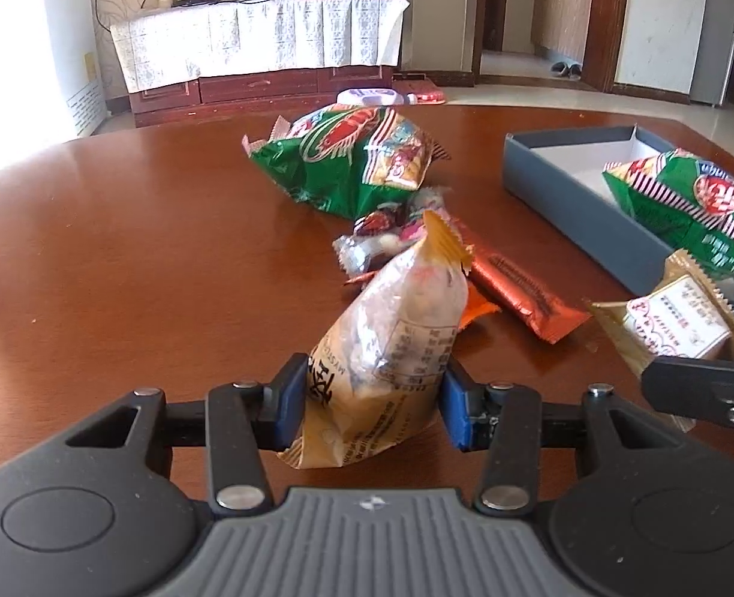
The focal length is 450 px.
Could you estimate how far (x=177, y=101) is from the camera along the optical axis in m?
1.665

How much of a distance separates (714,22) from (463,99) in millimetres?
2313

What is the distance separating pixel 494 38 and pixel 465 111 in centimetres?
343.0

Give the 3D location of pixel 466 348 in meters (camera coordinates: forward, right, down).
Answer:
(0.213, 0.048, 0.025)

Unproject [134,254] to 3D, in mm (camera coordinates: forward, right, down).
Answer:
(266, -154, -26)

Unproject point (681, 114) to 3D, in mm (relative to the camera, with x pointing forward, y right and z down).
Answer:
(2158, 2024, -1125)

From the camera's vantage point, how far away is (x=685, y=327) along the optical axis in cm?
12.3

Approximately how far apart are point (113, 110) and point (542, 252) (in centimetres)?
236.8

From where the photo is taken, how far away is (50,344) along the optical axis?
0.203 meters

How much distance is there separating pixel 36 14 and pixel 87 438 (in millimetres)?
1853

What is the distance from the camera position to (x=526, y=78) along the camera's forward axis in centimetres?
242.6

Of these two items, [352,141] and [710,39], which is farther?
[710,39]

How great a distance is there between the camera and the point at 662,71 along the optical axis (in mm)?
2268

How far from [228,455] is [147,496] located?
0.064ft

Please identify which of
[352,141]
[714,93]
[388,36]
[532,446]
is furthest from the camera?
[714,93]

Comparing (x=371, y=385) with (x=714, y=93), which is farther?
(x=714, y=93)

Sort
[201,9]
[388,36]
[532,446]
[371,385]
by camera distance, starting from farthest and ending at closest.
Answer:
[388,36] → [201,9] → [371,385] → [532,446]

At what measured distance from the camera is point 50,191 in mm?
343

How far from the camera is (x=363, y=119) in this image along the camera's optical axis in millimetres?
276

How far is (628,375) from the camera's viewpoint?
19.3 cm

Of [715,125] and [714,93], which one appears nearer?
[715,125]

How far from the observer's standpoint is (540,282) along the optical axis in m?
0.233

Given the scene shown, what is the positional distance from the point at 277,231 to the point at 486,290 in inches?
5.39
